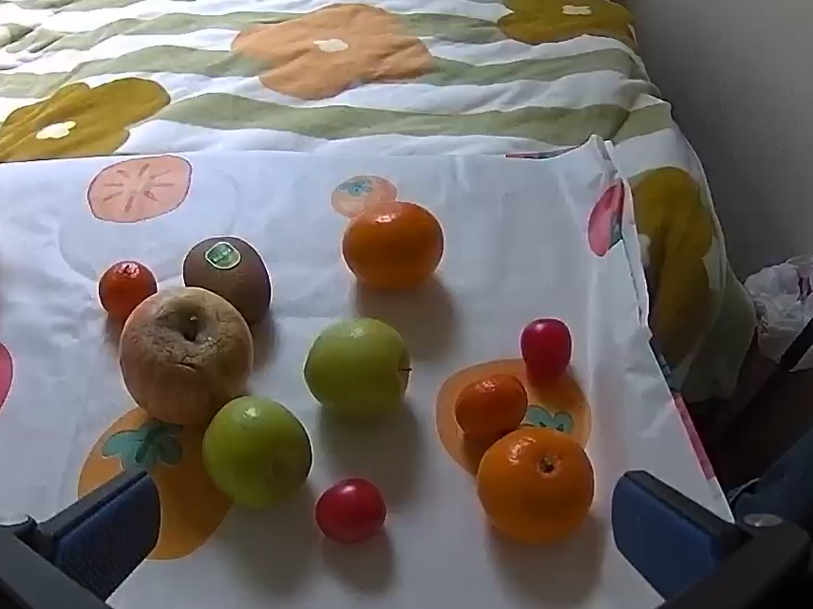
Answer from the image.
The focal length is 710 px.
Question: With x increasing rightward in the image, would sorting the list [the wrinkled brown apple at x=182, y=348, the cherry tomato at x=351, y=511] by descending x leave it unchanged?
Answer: No

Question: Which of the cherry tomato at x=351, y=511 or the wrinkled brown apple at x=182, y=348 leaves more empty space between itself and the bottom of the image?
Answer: The wrinkled brown apple

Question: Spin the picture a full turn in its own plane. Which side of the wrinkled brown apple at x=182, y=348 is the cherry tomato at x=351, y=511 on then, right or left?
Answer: Right

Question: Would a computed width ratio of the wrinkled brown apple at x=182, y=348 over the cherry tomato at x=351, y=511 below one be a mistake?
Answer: Yes

